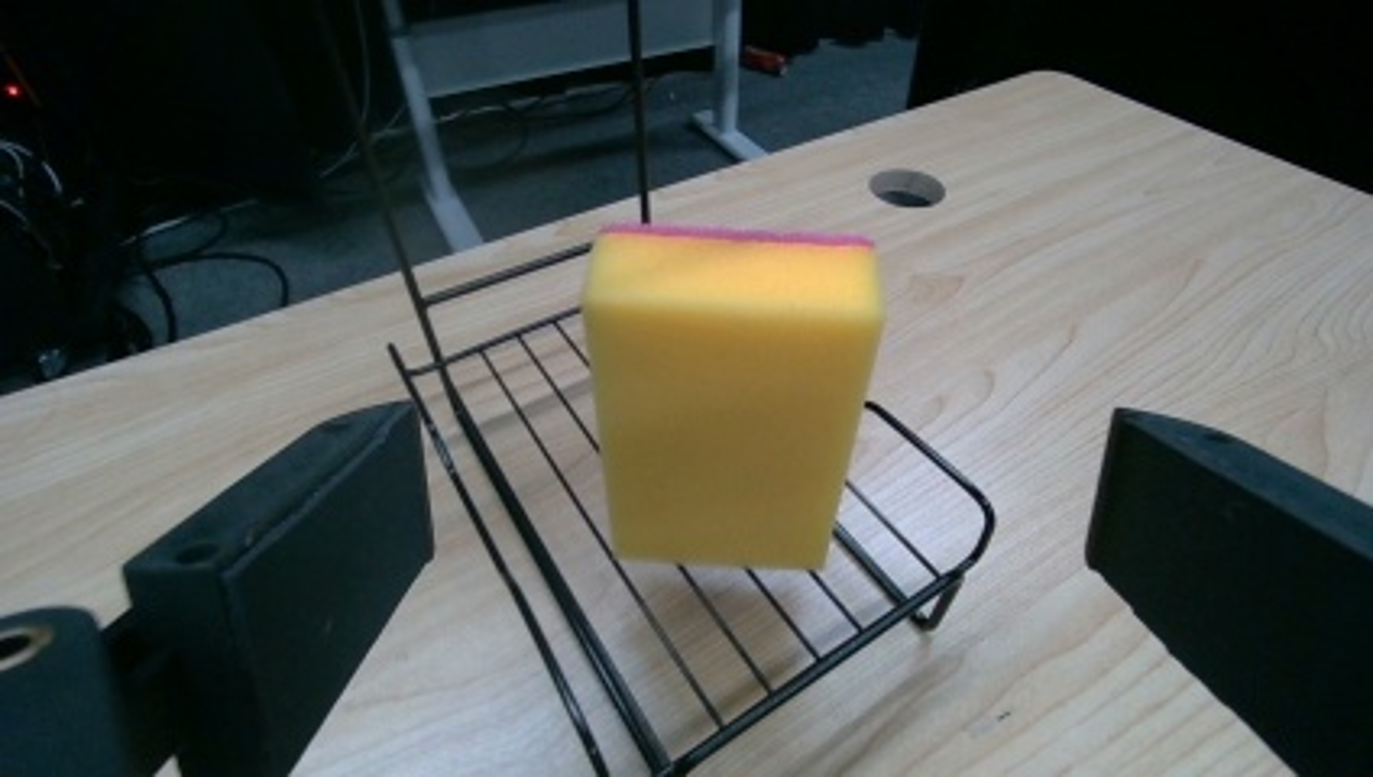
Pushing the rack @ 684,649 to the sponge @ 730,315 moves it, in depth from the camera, closer
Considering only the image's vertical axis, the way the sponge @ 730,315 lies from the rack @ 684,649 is up.
